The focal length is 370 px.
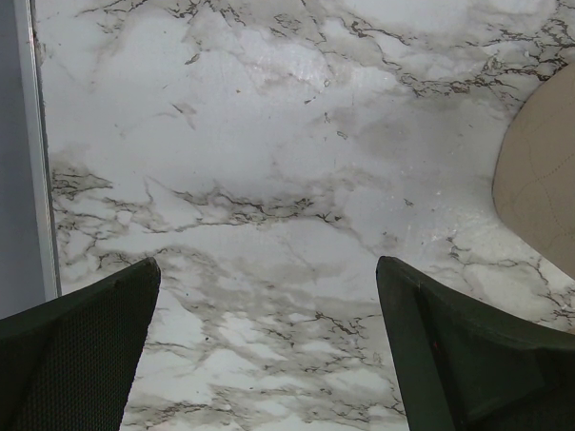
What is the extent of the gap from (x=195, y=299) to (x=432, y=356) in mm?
178

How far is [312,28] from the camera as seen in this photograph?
0.630 ft

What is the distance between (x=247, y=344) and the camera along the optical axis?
0.250m

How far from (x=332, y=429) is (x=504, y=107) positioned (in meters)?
0.235

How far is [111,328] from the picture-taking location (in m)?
0.107

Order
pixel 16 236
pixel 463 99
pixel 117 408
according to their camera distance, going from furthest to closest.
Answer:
pixel 16 236
pixel 463 99
pixel 117 408

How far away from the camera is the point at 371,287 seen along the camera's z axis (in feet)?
0.752

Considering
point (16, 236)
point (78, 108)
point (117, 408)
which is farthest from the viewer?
point (16, 236)

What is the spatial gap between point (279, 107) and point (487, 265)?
15.1cm

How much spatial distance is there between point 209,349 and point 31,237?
145 millimetres

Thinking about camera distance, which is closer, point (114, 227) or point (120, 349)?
point (120, 349)

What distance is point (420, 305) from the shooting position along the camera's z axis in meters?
0.105

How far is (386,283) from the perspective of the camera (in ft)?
0.451

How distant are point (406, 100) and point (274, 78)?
0.071 m

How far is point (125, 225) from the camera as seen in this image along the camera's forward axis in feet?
0.769

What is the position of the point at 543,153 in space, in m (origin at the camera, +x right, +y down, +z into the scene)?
(0.109, -0.026, 0.159)

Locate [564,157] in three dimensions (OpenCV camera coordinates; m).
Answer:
(0.108, -0.023, 0.144)

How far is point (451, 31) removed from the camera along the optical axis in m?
0.186

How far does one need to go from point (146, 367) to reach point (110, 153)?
15.3 cm

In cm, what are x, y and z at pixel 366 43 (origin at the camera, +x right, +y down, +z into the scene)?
(4.0, -8.8, 19.1)

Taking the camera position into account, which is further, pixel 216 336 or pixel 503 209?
pixel 216 336

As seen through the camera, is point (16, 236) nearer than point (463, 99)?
No

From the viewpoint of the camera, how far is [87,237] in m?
0.240
